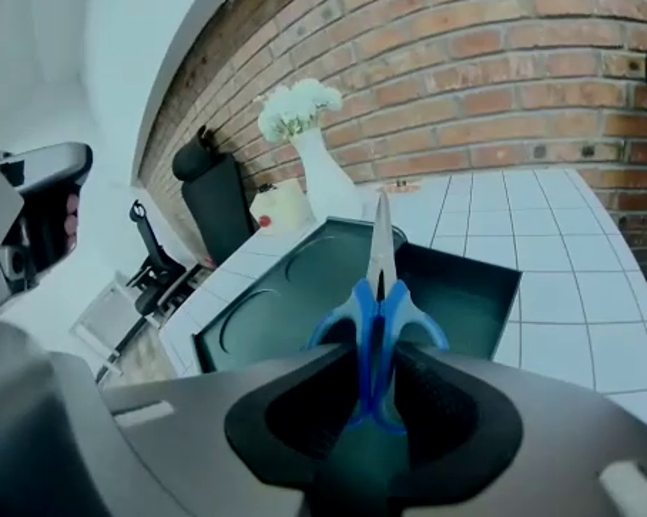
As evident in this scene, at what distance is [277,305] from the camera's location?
0.242m

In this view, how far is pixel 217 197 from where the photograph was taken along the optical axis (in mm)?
918

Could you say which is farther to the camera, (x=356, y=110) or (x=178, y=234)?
(x=178, y=234)

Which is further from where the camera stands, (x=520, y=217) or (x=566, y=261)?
(x=520, y=217)

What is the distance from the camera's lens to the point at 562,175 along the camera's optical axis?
231 millimetres

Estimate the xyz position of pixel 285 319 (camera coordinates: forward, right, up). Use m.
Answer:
(0.221, -0.039, -0.062)

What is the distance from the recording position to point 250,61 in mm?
503

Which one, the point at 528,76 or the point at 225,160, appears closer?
the point at 528,76

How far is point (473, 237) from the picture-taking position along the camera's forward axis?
0.838 feet

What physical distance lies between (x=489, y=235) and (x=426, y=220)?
0.380 ft

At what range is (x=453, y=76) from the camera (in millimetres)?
273

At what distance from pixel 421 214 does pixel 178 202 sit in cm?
208.7

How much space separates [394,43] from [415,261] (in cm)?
44.5

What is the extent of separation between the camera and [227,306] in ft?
0.880

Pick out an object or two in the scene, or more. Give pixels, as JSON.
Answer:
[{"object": "scissors", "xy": [376, 306]}]

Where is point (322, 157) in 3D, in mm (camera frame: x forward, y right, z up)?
(358, -6, 178)

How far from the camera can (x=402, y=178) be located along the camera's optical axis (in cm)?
49.6

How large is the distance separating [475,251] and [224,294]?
18.81 inches
